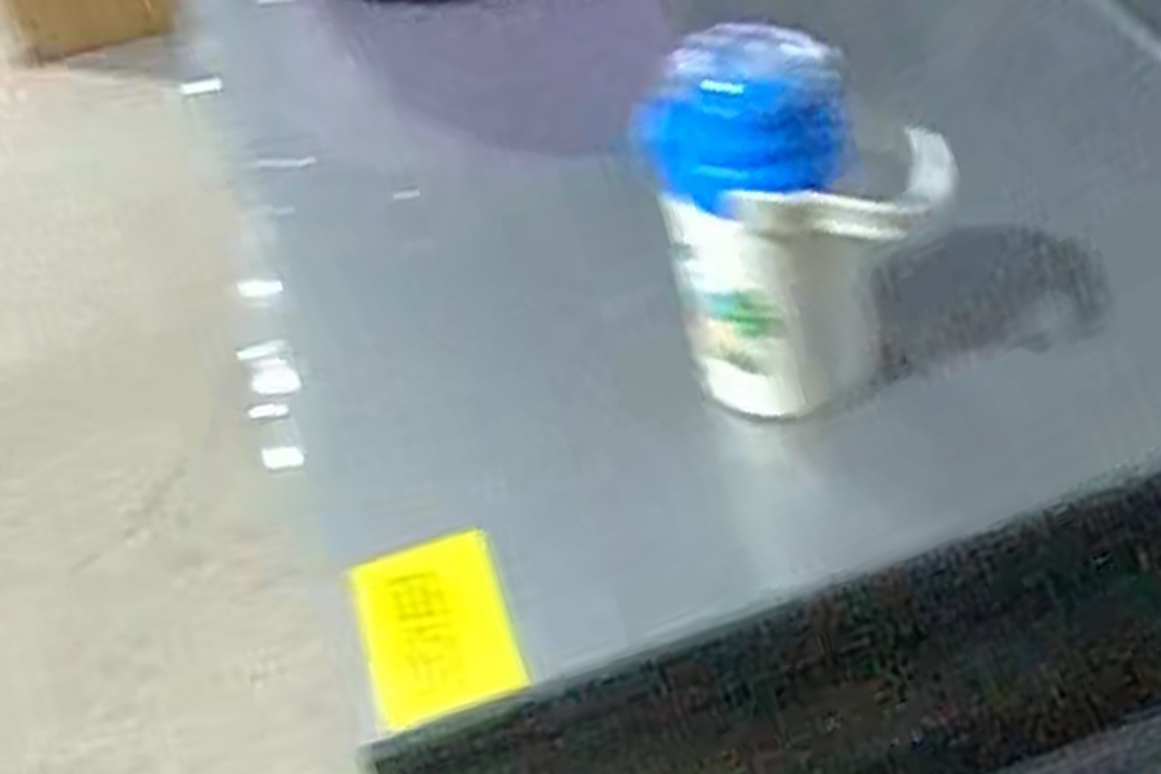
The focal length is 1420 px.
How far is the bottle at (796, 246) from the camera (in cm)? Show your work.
Edges: (779, 26), (779, 423)
Actual size ≈ 18.4 cm
Apparent size = 423 - 26 = 397 px
Distance from the camera = focal length · actual size / apparent size = 1420 · 18.4 / 397 = 65.8 cm
